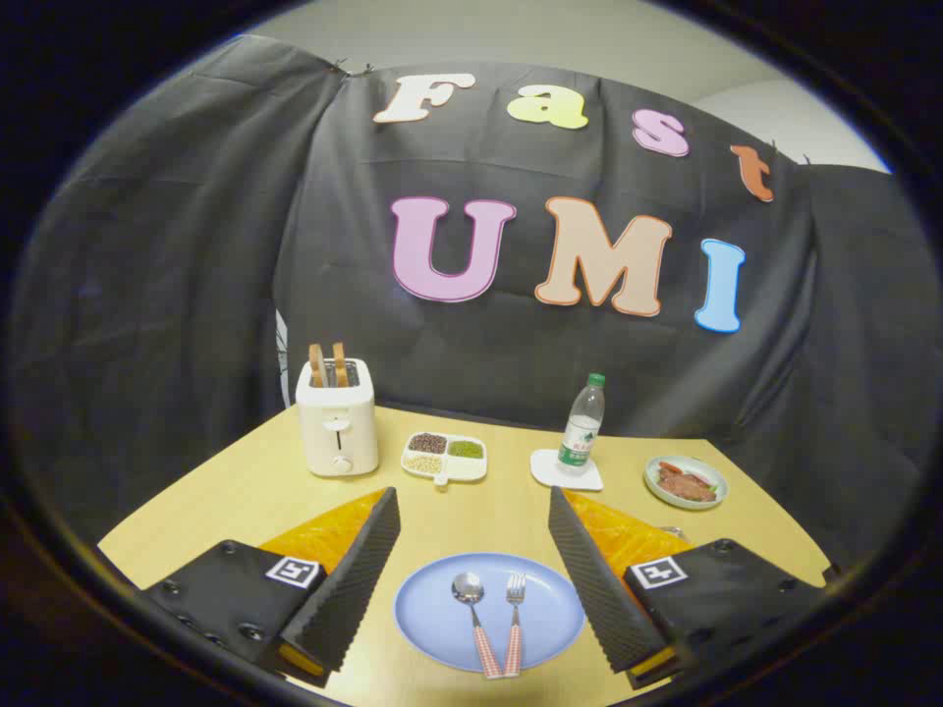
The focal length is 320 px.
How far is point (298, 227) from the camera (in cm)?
71.6
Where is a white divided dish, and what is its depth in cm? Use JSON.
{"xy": [460, 467], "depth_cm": 54.6}
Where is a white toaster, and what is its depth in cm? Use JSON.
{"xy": [337, 408], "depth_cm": 44.3}
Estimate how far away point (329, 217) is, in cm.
71.1
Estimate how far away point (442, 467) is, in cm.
54.0
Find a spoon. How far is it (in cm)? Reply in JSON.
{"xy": [468, 587], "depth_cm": 29.0}
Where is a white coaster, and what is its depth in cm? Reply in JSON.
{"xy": [582, 479], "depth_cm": 55.8}
